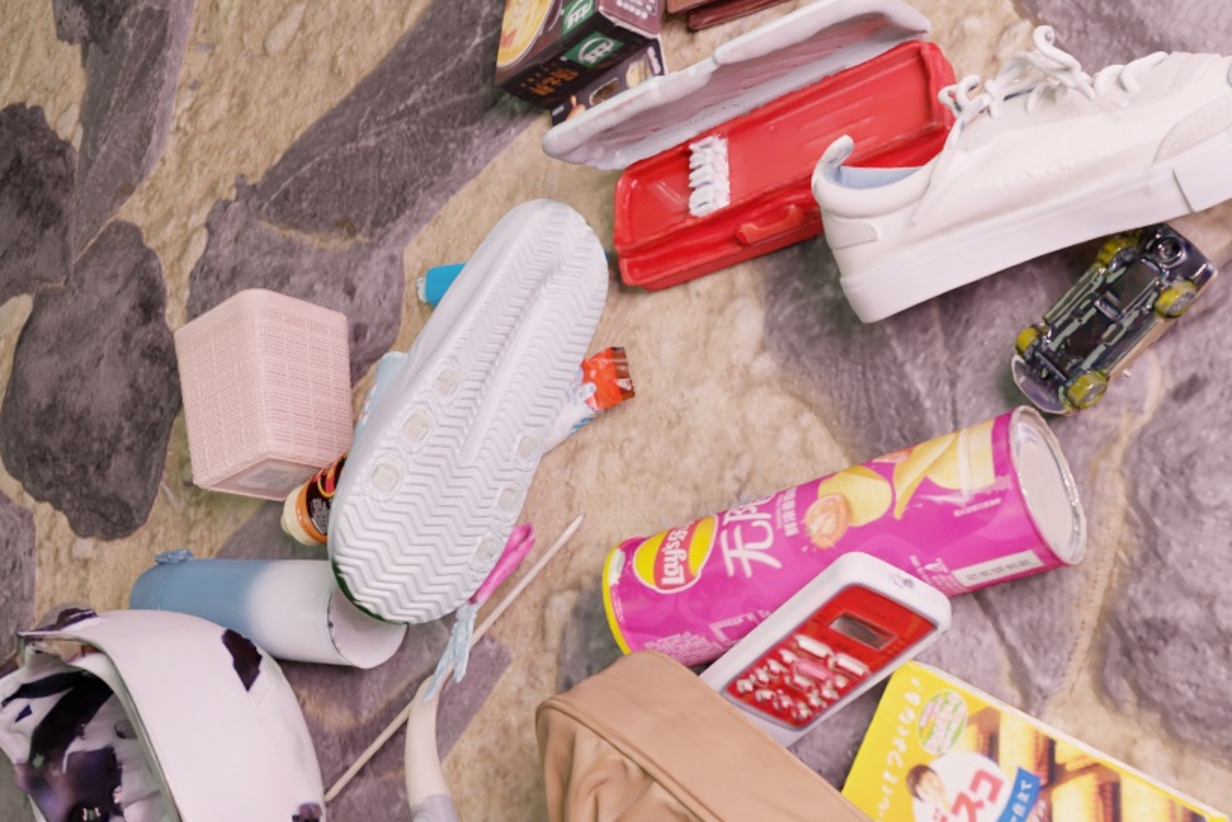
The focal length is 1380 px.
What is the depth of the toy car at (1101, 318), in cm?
58.7
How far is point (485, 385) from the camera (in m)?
0.71
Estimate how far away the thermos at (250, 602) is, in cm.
88.5
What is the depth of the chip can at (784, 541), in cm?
62.8
